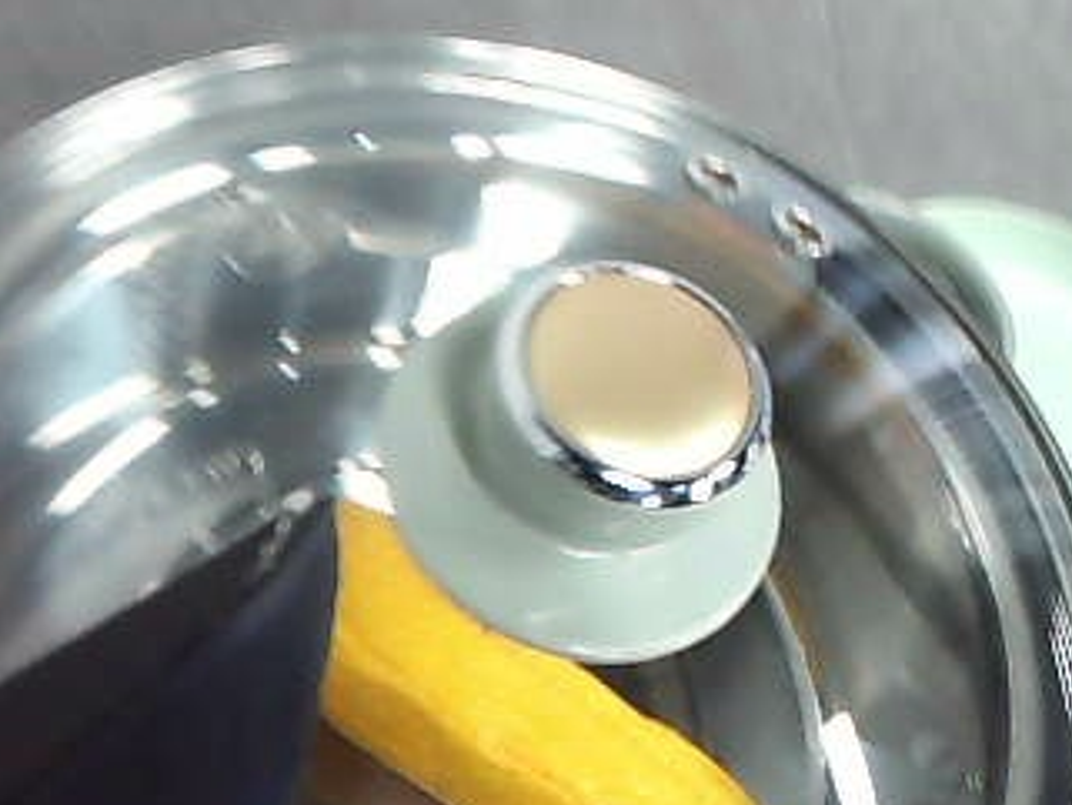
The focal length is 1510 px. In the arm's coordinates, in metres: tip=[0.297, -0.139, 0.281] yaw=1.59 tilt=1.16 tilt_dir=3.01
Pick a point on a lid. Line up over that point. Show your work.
Lid: pixel (151, 332)
Where the gripper would land: below the picture
Error right in the picture ≈ -0.069 m
Error up in the picture ≈ 0.135 m
Picture right, in the arm's axes = (cos(yaw), sin(yaw)) = (cos(1.59), sin(1.59)) = (-0.019, 1.000)
Picture up, in the arm's axes = (-sin(yaw), cos(yaw)) = (-1.000, -0.019)
Move = error right × picture right + error up × picture up = -0.069 × (-0.019, 1.000) + 0.135 × (-1.000, -0.019) = (-0.134, -0.072) m
New position = tip + move = (0.297, -0.139) + (-0.134, -0.072) = (0.163, -0.211) m
Distance to move = √((-0.134)² + (-0.072)²) = 0.152 m
Already lined up (within 0.02 m)? 0.152 ≥ 0.02, so no
